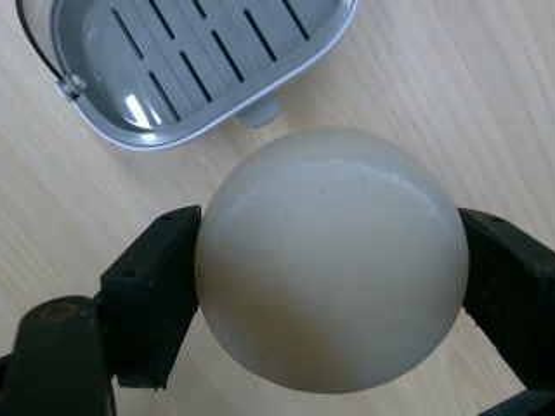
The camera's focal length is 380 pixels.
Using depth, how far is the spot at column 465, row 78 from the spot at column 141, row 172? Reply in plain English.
The distance from the spot at column 465, row 78 to the spot at column 141, row 172 is 18.7 cm.
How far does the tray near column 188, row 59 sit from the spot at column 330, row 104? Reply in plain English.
The distance separating the spot at column 330, row 104 and the tray near column 188, row 59 is roughly 7.7 cm.
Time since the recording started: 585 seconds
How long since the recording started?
585 seconds
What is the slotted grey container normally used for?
It is normally used for holding or carrying small items.
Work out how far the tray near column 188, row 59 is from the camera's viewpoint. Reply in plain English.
Along the camera's viewing axis, the tray near column 188, row 59 is 17.6 cm out.
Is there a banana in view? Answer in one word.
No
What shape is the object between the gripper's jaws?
Round, like a ball.
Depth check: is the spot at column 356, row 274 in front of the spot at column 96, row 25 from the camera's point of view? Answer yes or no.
yes
